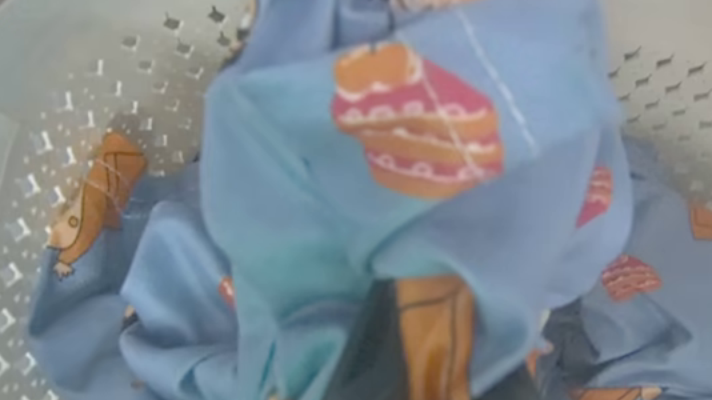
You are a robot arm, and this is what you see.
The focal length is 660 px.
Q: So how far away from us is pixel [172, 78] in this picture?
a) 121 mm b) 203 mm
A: b)
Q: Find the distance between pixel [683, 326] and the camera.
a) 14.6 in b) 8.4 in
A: b)
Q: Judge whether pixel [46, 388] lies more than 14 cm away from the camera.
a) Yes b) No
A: a)
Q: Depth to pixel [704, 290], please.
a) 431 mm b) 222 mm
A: b)
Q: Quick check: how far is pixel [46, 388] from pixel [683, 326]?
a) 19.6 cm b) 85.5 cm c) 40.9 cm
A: a)
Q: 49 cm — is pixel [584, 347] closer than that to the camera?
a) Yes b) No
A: a)
